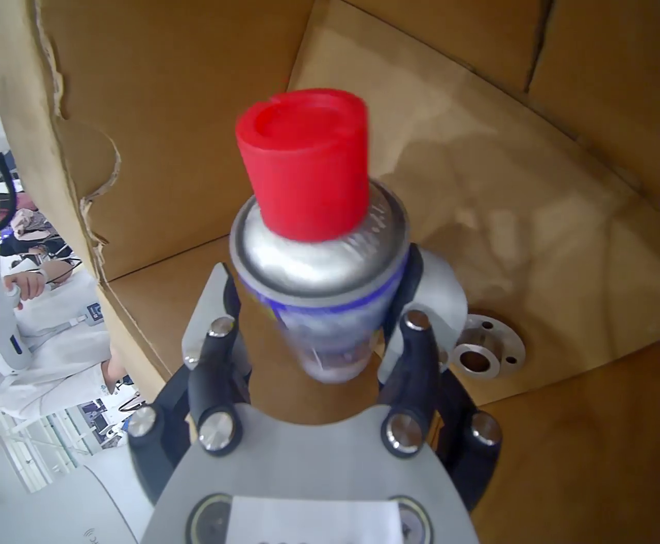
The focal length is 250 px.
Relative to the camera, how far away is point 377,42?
135 millimetres

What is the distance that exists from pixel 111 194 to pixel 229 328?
13.6 cm

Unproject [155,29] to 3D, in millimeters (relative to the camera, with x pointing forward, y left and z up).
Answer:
(106, 77, 111)

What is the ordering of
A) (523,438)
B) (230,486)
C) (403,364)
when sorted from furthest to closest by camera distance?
(523,438) > (403,364) > (230,486)

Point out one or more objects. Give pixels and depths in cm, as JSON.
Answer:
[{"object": "metal flange", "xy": [485, 355], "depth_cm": 15.7}, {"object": "red cap", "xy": [304, 159], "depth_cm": 5.5}]

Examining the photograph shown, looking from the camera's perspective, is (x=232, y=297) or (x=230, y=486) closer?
(x=230, y=486)

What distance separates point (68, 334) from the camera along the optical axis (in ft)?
2.282

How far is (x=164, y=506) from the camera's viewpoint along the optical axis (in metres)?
0.045

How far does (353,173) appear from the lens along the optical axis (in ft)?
0.204

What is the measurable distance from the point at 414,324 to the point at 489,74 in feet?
0.426

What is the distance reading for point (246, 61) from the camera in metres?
0.150

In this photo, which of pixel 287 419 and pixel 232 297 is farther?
pixel 287 419

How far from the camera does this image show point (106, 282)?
191 millimetres

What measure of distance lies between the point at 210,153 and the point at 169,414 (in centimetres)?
17.3

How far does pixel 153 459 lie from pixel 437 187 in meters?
0.178

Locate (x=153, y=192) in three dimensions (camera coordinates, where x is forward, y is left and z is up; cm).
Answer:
(17.1, 11.8, 5.0)

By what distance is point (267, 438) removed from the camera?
55 millimetres

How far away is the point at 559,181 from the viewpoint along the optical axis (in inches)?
4.46
